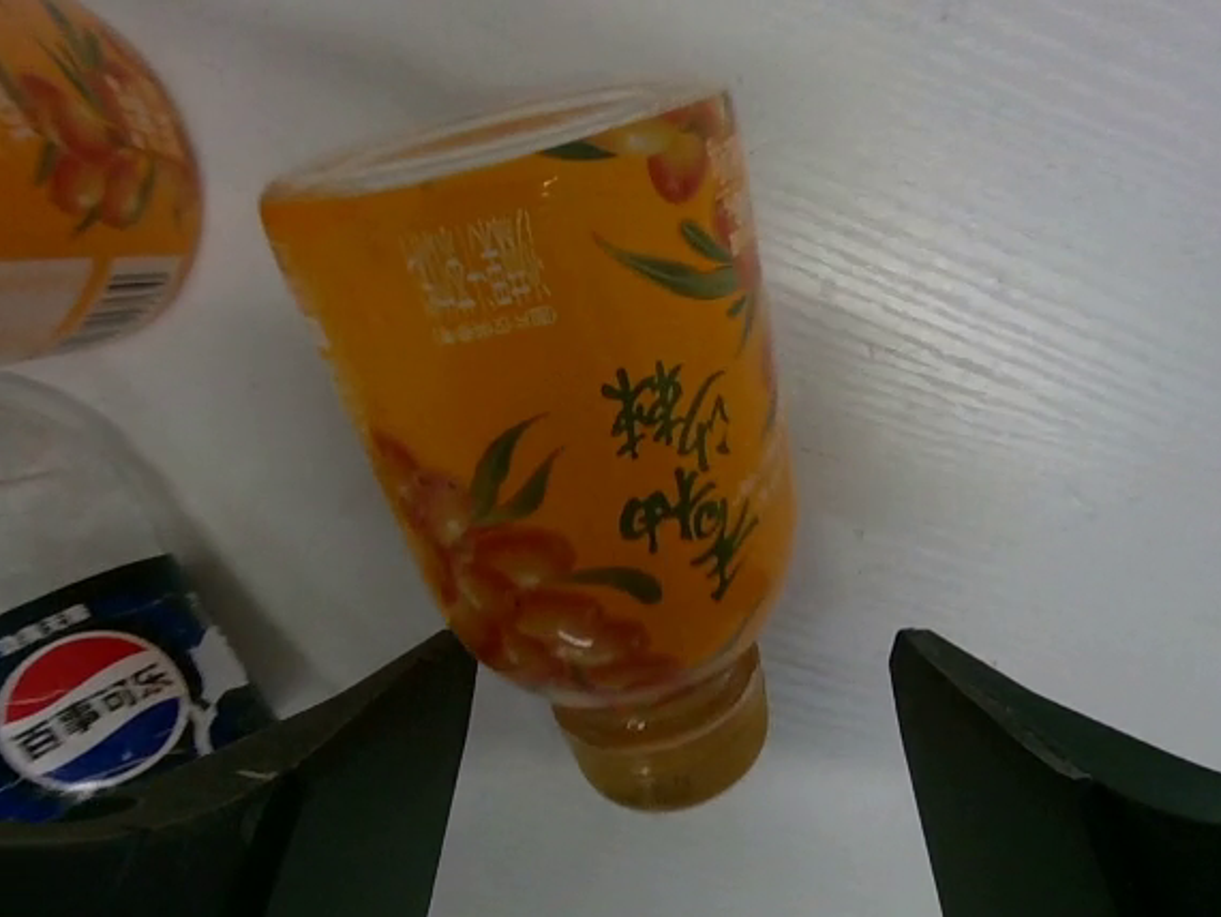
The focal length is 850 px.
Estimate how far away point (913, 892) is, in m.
0.208
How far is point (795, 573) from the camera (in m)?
0.182
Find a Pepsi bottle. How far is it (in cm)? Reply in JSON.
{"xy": [121, 684], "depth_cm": 14.3}
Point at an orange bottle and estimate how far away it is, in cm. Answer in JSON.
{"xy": [525, 279], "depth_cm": 9.4}
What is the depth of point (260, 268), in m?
0.163
